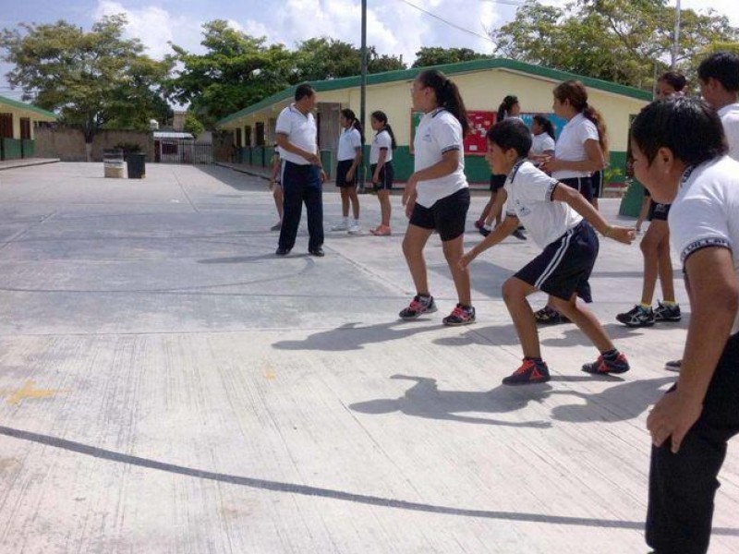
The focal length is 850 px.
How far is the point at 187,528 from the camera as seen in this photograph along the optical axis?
9.89ft

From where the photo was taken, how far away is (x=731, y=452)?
386 centimetres

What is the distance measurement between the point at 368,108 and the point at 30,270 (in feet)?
60.7

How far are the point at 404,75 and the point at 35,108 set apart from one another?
2653 centimetres

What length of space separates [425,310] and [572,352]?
1280 millimetres

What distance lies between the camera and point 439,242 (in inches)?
445

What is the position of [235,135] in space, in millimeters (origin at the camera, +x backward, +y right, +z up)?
(-60188, -9528, 10052)

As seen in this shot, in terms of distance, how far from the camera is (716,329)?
202 centimetres

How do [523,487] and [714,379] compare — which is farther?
[523,487]

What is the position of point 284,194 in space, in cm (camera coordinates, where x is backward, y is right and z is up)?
(-935, -93, 91)

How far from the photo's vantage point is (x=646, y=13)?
39.3 metres

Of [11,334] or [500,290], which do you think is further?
[500,290]

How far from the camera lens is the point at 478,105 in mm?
26031

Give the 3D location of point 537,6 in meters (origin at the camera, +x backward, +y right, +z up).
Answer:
(-44.44, 8.78, 14.19)

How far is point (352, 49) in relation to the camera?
6394 centimetres

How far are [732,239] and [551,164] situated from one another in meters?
4.49

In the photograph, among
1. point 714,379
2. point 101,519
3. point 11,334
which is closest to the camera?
point 714,379

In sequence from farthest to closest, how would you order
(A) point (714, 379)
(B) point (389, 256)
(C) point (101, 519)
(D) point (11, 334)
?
(B) point (389, 256) > (D) point (11, 334) > (C) point (101, 519) > (A) point (714, 379)

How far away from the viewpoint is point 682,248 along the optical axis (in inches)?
82.0

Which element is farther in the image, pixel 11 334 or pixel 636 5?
pixel 636 5

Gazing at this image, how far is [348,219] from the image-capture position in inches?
494

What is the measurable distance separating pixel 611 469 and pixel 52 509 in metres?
2.26

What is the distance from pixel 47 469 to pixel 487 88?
2392cm
